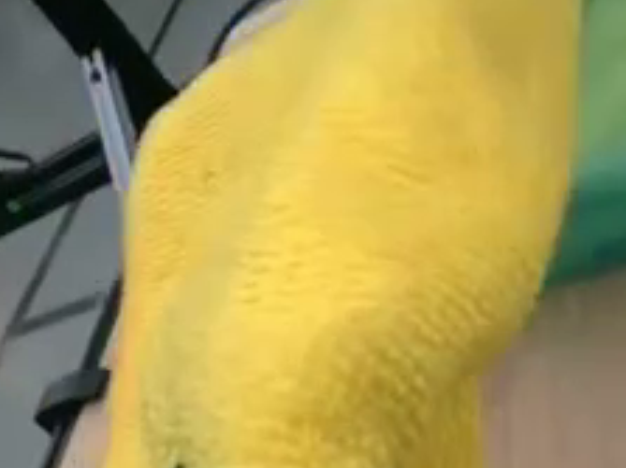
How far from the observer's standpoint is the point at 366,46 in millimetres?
121

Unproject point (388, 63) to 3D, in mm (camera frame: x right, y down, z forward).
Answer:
(8, -21, 119)

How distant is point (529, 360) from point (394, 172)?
0.308 m

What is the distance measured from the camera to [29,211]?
2.792 feet

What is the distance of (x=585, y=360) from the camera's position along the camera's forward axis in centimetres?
38.7

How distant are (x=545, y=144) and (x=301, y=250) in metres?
0.041

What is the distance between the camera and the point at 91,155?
822 millimetres

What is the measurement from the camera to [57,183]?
826 millimetres

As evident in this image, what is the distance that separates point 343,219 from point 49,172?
0.793m

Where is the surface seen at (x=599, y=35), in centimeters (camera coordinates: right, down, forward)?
(13.1, -9.2, 47.8)

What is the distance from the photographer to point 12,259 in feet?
10.507

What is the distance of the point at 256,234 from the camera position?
0.103 meters

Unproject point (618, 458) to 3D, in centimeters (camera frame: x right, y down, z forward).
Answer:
(10.7, 8.2, 34.5)

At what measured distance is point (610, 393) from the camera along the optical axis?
0.368 metres

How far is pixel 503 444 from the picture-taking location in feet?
1.228
